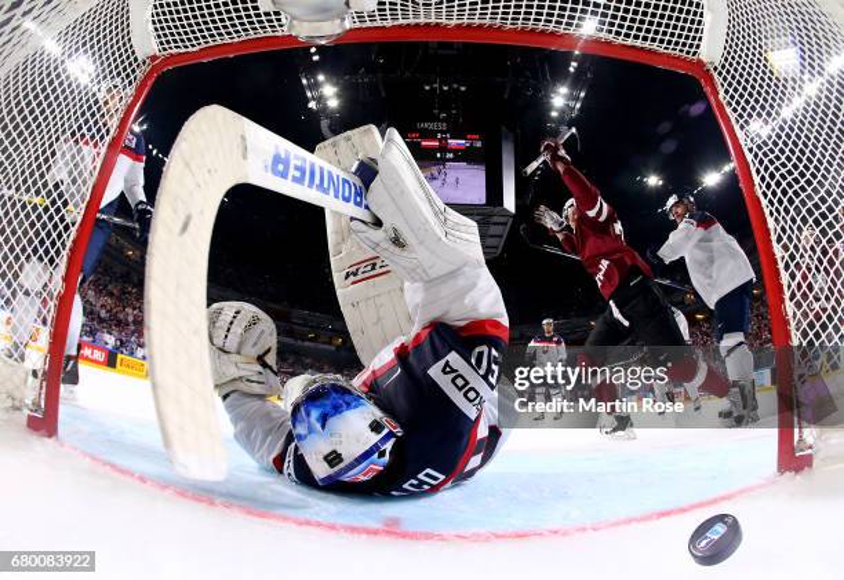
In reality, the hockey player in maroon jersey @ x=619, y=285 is 58.8 cm wide.
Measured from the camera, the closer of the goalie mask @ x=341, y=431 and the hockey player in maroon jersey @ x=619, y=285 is the goalie mask.
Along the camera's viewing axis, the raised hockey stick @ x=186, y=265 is 95.2 cm out.
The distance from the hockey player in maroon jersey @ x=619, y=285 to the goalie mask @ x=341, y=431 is 352.3 cm.
